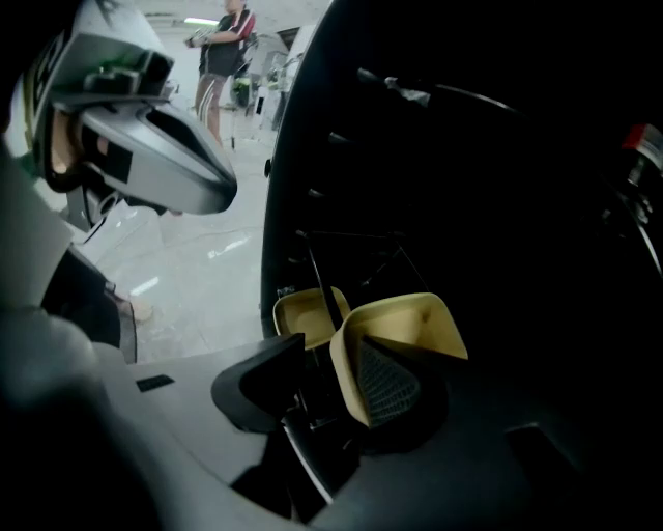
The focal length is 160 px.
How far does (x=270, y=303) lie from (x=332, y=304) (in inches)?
12.29

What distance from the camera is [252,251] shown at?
28.01 inches

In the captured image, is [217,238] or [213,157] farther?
[217,238]

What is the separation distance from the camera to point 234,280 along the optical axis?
60.4cm

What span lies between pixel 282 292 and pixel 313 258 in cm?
21.9

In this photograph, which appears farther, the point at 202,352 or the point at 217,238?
the point at 217,238

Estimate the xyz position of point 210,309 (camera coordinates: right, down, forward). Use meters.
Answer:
(-0.467, 0.179, 0.503)

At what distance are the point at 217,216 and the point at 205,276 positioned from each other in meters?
0.38

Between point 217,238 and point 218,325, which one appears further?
point 217,238

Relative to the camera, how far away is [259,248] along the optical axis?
28.99 inches

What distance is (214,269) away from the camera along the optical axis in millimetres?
590

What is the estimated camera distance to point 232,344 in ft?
1.55

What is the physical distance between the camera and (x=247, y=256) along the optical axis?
2.249 ft

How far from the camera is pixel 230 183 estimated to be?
0.08m

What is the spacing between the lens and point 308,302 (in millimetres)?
357

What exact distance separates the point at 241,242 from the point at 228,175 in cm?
75.1

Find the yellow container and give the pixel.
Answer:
[414, 316]

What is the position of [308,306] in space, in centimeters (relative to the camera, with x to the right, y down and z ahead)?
(-5.6, 10.1, 35.5)
